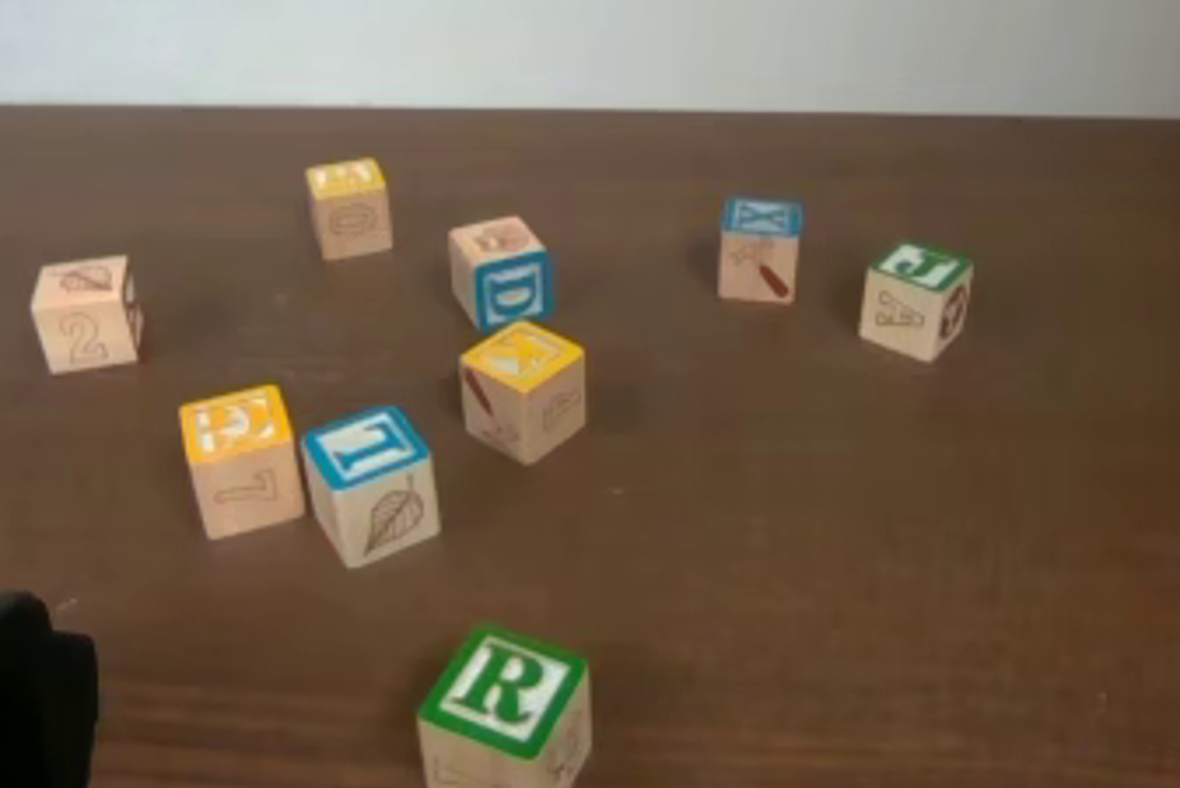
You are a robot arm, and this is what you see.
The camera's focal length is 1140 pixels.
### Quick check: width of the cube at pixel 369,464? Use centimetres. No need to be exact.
4

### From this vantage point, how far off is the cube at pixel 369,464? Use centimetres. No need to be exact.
33

